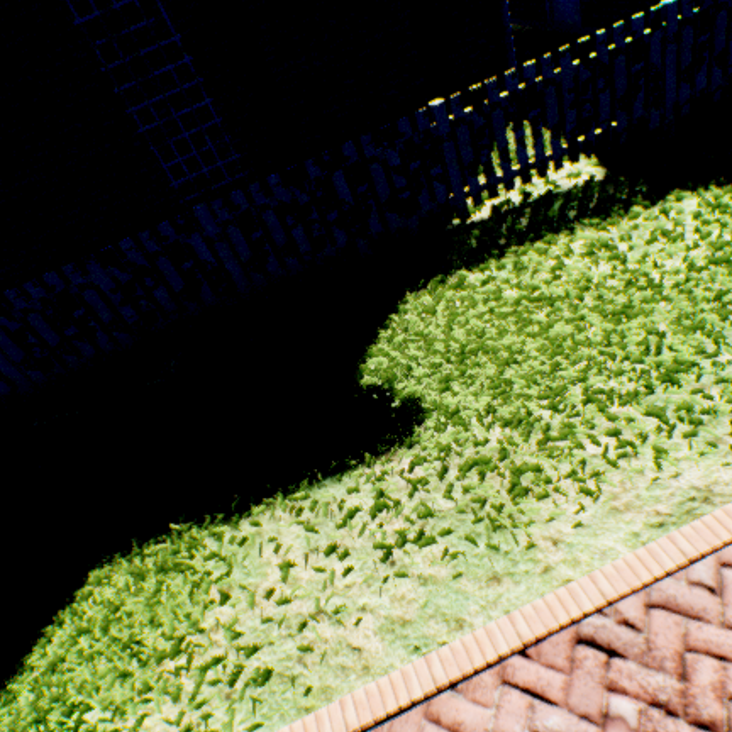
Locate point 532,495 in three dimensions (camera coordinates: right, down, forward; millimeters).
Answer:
(1086, 841, 3454)

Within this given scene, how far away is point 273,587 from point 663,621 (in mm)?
2285

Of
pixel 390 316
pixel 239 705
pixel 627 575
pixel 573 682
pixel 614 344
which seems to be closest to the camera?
pixel 573 682

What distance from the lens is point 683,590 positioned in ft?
9.07

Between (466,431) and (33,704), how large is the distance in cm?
329

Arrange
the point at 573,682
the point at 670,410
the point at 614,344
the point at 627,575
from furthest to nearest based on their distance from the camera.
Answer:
the point at 614,344 > the point at 670,410 > the point at 627,575 > the point at 573,682

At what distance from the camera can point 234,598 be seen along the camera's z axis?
11.8 ft

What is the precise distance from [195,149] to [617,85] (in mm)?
5643

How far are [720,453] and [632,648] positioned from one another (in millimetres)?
1404

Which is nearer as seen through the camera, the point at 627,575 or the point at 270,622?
the point at 627,575

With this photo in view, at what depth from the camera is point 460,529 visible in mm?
3514

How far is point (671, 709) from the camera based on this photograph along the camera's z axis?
7.88 ft

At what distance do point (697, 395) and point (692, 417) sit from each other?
0.52 feet

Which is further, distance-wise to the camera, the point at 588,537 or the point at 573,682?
the point at 588,537

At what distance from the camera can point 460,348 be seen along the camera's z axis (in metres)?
4.59

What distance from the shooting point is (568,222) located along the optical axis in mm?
5736

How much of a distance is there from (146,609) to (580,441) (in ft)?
10.2

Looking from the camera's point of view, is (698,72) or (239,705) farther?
(698,72)

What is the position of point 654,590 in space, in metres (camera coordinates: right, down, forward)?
(1.54, 1.20, 2.81)

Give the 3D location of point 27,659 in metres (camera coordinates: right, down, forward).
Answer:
(-2.27, 1.98, 3.69)

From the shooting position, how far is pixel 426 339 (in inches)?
192

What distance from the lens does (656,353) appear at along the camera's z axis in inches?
155

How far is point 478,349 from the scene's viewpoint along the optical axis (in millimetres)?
4513
